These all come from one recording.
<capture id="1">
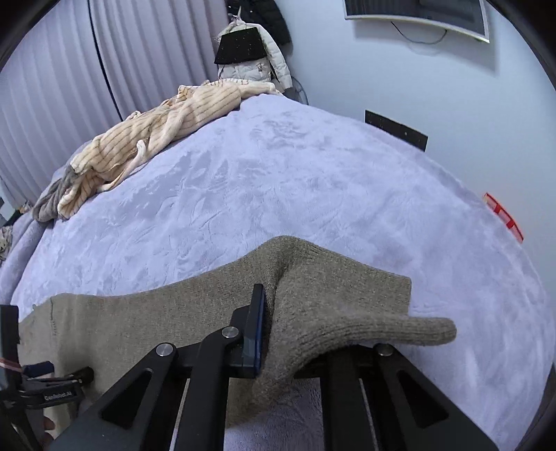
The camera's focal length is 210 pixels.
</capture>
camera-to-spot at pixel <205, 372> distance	55mm
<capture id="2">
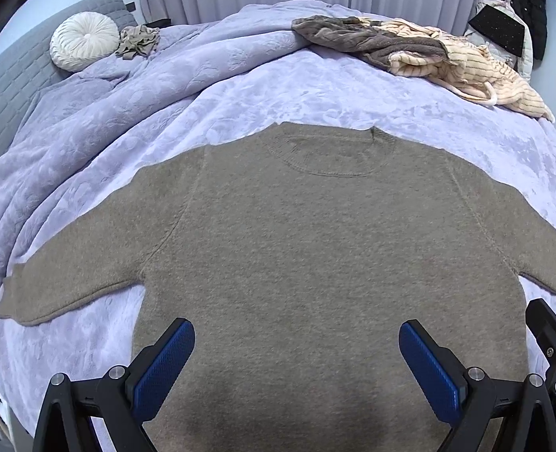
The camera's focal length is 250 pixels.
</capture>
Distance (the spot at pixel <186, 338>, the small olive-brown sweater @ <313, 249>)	129mm
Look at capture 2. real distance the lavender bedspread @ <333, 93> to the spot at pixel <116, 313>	394mm
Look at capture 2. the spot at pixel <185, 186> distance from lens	250mm
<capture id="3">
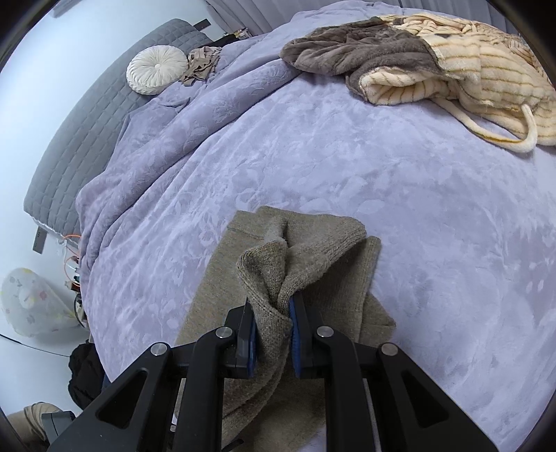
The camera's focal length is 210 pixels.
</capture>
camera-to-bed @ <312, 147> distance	280mm
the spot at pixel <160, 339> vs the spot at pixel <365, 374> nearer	the spot at pixel <365, 374>
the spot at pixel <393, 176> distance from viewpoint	196mm
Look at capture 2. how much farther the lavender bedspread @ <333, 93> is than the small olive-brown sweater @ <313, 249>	135mm
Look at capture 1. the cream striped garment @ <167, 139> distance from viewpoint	421mm
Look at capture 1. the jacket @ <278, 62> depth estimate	1085mm
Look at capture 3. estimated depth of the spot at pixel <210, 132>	445mm
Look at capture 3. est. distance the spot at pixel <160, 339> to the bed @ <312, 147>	382mm
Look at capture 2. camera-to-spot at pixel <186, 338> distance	95mm
